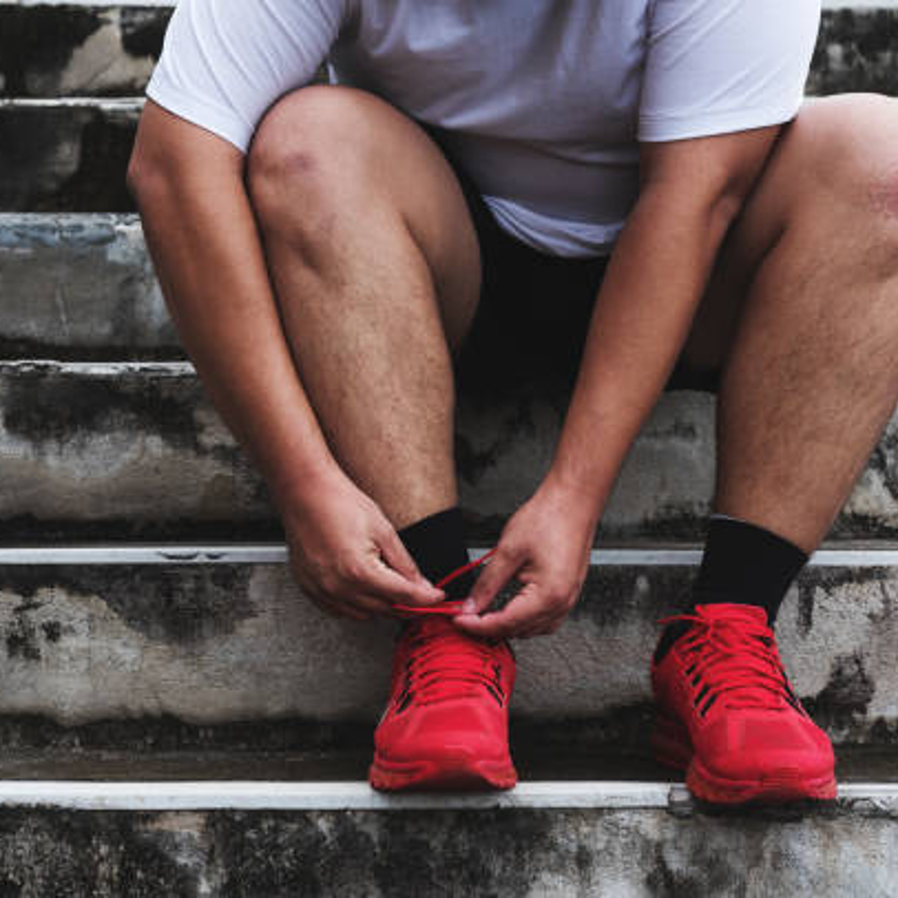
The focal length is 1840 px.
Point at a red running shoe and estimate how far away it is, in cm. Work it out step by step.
Position in the image: (737, 713)
Endpoints: (682, 615), (786, 799)
Size in pixels = √((786 − 682)² + (799 − 615)²) = 211 px
True size ≈ 15.5 cm
Distance from the camera = focal length × true size ÷ size in pixels = 1840 × 15.5 ÷ 211 = 135.2 cm
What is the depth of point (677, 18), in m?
1.436
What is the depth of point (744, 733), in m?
1.322
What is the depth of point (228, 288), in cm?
141.5
